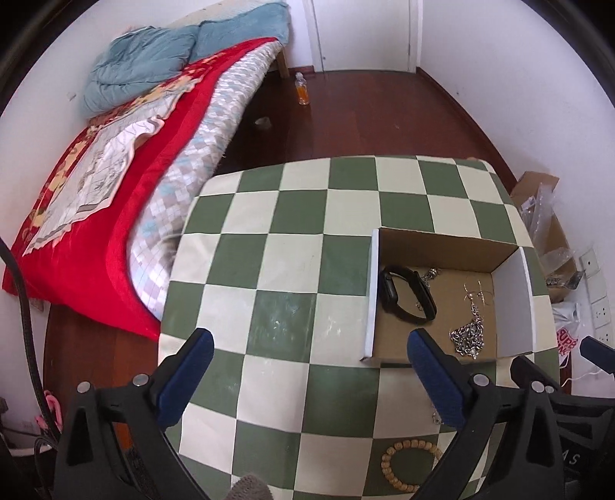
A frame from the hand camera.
Q1. Check whether the distance from the camera to the cardboard box at (446, 246) is below 43 cm. (Y/N)
A1. Y.

Q2. So how far is the cardboard box at (446, 246) from the surface at (442, 251) in centimeters?
A2. Straight line: 1.0 cm.

Q3. Given 20 cm, is the surface at (137, 177) nearer the camera than that? (Y/N)
A3. N.

Q4. Checking: how far is the surface at (363, 64) from my camera right now in centimeters?
A4. Roughly 153.3 cm from the viewpoint.

Q5. How far back from the lens is the surface at (335, 341) in centimeters?
A5. Looks like 24.7 cm.

Q6. How far back is the surface at (271, 215) relative to the surface at (405, 379), as seen by the camera in centimeters?
A6. by 12.1 cm

Q7. Along the viewing direction, how far away is the surface at (442, 251) in centimeters?
A7. The depth is 22.8 cm.

Q8. Quick one: depth of the surface at (131, 184) in centimeters?
A8. It's roughly 36.2 cm from the lens.

